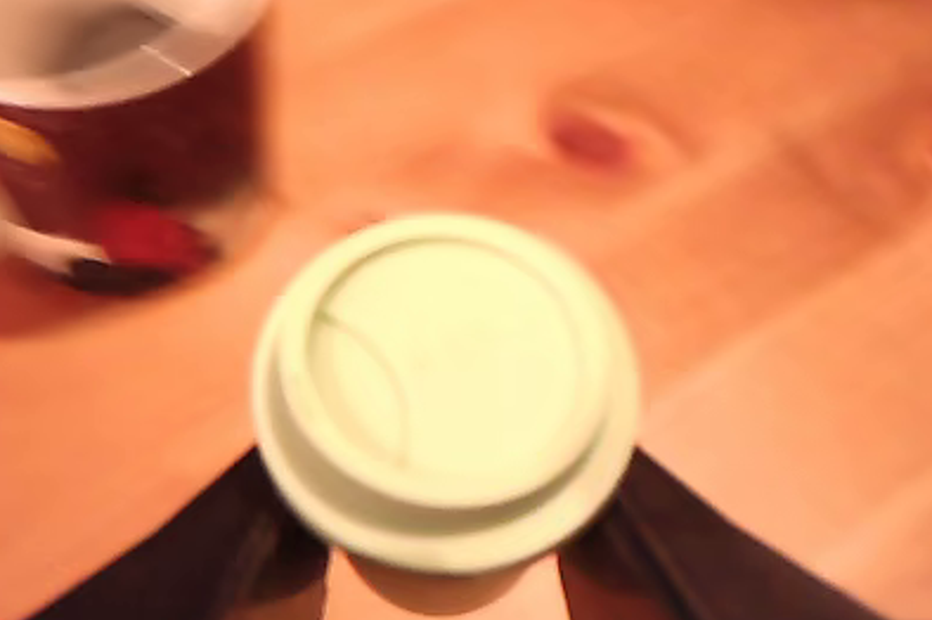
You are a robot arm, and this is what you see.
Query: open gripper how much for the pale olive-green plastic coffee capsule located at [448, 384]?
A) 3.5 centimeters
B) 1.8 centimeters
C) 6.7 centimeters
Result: A
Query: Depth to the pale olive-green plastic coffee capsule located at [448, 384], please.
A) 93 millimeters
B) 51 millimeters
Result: A
